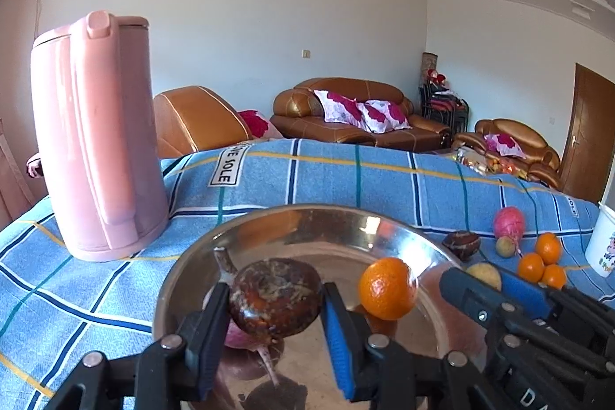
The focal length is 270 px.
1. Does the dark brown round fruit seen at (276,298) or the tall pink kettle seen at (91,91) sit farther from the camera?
The tall pink kettle.
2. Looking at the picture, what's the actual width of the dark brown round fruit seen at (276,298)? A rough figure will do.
About 0.04 m, judging by the image.
